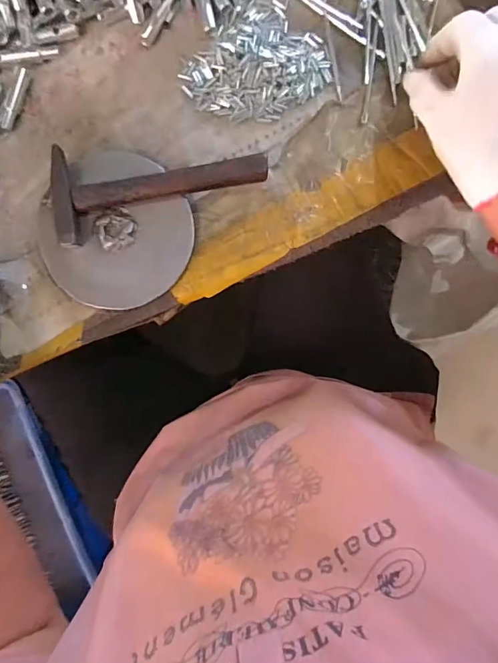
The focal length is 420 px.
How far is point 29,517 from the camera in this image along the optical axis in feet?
2.27

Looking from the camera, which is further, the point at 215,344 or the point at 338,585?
the point at 215,344

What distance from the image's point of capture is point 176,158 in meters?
0.35

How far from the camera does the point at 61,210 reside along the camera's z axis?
0.33 meters

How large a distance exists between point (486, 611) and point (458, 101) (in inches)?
11.80

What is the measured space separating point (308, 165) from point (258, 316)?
19.9 centimetres

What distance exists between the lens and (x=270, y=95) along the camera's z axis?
349mm

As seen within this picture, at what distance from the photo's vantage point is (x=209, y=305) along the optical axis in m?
0.60

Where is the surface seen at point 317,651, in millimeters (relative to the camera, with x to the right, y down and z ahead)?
(31, 147, 191)

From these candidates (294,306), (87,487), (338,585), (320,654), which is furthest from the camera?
(87,487)

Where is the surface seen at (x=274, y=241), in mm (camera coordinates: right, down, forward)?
(22, -77, 356)

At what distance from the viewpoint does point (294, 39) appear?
34.5 cm

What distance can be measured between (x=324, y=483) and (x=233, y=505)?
68 millimetres

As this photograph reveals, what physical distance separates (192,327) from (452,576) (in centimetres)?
45.5

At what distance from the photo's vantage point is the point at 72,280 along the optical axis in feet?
1.15

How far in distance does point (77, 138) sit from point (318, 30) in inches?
8.59

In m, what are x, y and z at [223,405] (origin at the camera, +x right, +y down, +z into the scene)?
(-0.027, 0.078, 0.439)

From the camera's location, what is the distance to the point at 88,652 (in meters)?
0.27

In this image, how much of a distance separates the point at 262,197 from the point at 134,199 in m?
0.11

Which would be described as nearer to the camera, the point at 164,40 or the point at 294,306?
the point at 164,40

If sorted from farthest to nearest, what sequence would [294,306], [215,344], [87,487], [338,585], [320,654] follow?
[215,344], [87,487], [294,306], [338,585], [320,654]

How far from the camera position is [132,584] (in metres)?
0.29

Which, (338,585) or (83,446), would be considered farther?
(83,446)
